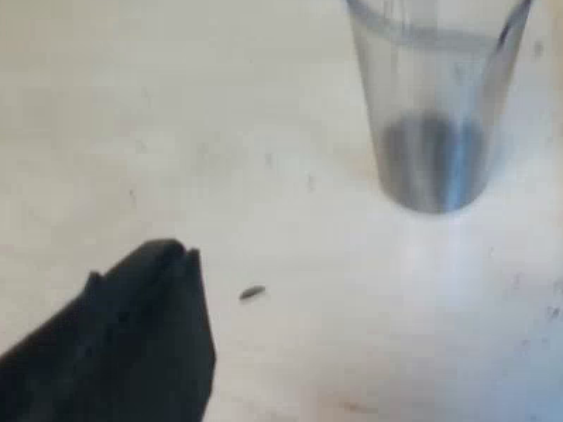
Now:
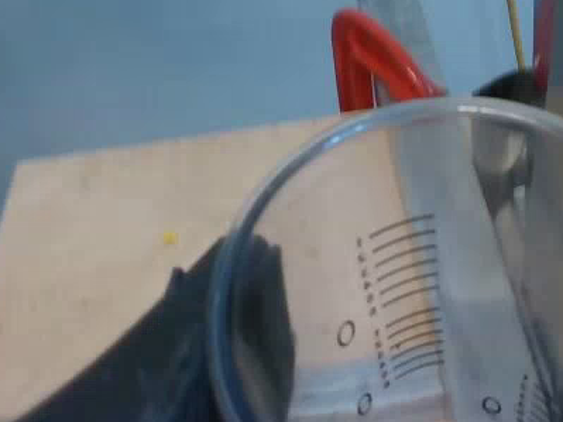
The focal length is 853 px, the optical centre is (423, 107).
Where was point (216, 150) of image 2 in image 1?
out of view
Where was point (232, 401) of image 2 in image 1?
on the gripper
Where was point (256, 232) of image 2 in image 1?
moved
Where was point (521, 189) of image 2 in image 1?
moved
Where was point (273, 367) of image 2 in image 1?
on the gripper
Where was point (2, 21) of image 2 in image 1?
out of view
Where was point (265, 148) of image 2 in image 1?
out of view
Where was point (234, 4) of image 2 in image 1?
out of view
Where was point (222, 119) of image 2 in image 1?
out of view
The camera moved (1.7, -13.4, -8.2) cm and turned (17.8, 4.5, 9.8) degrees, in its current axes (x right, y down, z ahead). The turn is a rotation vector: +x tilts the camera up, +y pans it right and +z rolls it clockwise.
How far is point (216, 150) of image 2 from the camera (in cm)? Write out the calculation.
Same point in image 1: out of view, so can't triangulate
Depth ~ 64.6 cm
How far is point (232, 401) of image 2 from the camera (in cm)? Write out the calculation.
Same point in image 1: it moves with the camera, so can't triangulate
Depth ~ 9.3 cm
